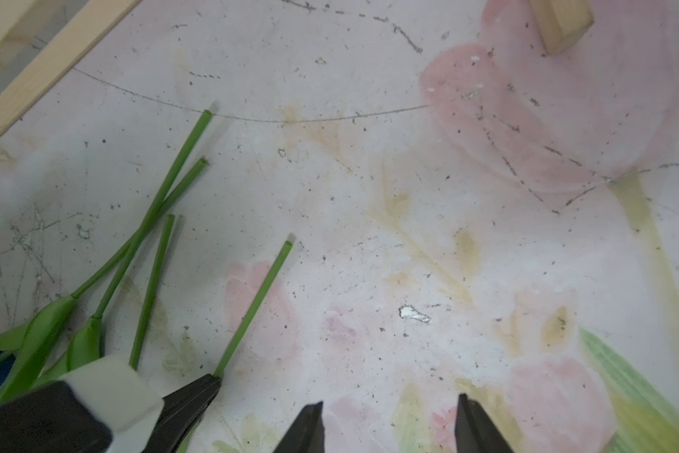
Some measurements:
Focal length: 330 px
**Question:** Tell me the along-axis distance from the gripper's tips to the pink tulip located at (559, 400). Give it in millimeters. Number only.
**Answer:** 59

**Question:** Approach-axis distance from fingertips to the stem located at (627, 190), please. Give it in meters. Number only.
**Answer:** 0.080

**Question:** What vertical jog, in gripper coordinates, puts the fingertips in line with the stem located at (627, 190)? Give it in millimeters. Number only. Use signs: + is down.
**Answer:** -38

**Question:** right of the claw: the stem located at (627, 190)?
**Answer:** Yes.

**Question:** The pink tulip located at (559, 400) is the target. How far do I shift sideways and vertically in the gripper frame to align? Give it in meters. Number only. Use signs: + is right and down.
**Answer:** [+0.091, +0.065]

